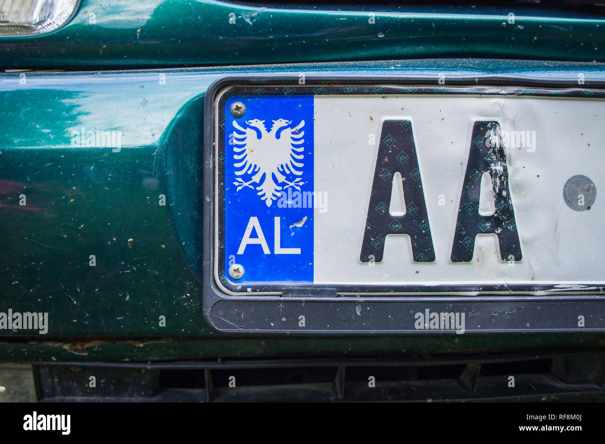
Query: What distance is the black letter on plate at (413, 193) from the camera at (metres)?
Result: about 0.346 m
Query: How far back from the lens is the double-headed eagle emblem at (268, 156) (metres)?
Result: about 0.346 m
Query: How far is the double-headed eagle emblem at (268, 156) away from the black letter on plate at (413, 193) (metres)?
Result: about 0.079 m
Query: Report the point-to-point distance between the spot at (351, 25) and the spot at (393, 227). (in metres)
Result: about 0.122 m
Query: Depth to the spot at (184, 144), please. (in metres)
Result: about 0.354 m
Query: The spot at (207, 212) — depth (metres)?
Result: about 0.346 m
